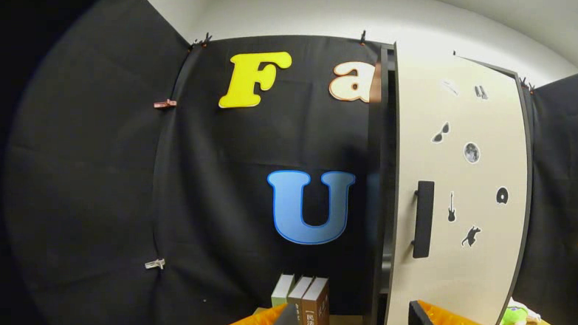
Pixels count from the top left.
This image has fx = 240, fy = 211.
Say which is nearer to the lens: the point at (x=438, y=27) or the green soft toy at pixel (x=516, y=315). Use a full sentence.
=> Of the point at (x=438, y=27) and the green soft toy at pixel (x=516, y=315), the shallower in depth is the green soft toy at pixel (x=516, y=315).
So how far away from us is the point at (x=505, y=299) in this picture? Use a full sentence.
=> The camera is separated from the point at (x=505, y=299) by 0.289 metres.
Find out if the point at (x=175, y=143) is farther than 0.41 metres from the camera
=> yes
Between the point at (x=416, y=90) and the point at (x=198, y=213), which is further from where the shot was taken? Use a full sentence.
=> Given the point at (x=198, y=213) and the point at (x=416, y=90), the farther one from the lens is the point at (x=198, y=213).
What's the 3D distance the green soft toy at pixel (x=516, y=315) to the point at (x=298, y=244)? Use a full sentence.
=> The point at (x=298, y=244) lies at a distance from the green soft toy at pixel (x=516, y=315) of about 0.884 metres.
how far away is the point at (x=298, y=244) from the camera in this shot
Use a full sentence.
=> From where the picture was taken, the point at (x=298, y=244) is about 0.852 metres away.
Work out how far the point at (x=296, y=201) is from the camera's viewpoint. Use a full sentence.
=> Seen from the camera, the point at (x=296, y=201) lies at a depth of 0.880 metres.
